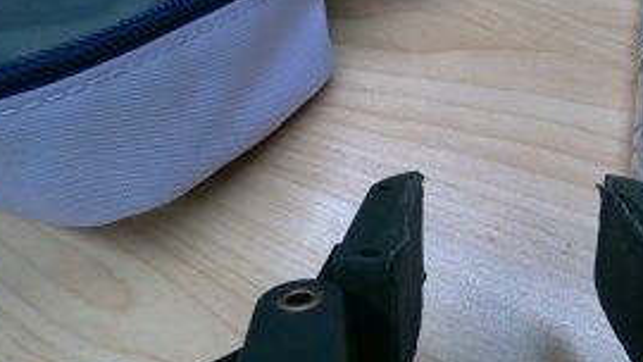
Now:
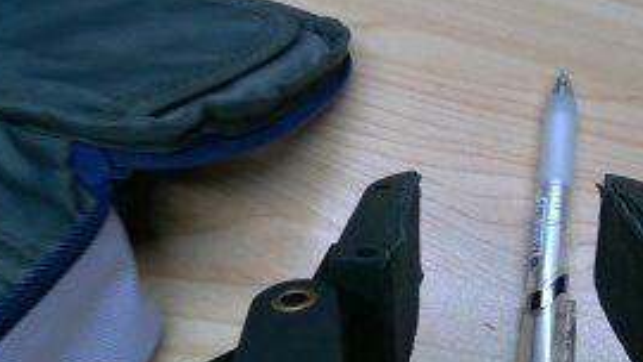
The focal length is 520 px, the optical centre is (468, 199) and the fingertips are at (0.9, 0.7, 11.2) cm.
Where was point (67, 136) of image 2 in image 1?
out of view
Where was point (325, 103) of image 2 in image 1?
out of view
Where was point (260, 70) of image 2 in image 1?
out of view
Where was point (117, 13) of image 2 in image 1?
out of view
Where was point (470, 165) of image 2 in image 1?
out of view
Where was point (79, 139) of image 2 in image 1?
out of view
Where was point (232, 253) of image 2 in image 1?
[384, 32]
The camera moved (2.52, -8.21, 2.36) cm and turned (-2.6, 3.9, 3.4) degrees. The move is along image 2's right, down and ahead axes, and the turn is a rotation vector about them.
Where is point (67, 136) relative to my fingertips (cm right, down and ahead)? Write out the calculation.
In image 1: out of view, so can't triangulate
Depth ≈ 12.9 cm
Right of the camera ≈ -10.1 cm
Down from the camera ≈ -1.6 cm
Offset = (right, down, depth) − fingertips = (-10.1, -1.6, 12.9) − (0.9, 0.7, 11.2) = (-11.0, -2.3, 1.7) cm
Between the fingers? no
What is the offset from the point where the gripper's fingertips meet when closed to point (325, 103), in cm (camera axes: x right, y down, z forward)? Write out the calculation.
In image 1: out of view, so can't triangulate
Depth ≈ 16.7 cm
Right of the camera = (x − centre x) × depth / focal length = (325 − 468) × 16.7 / 520 = -4.6 cm
Down from the camera = (y − centre y) × depth / focal length = (103 − 199) × 16.7 / 520 = -3.1 cm
Offset = (right, down, depth) − fingertips = (-4.6, -3.1, 16.7) − (0.9, 0.7, 11.2) = (-5.5, -3.8, 5.5) cm
Between the fingers? no
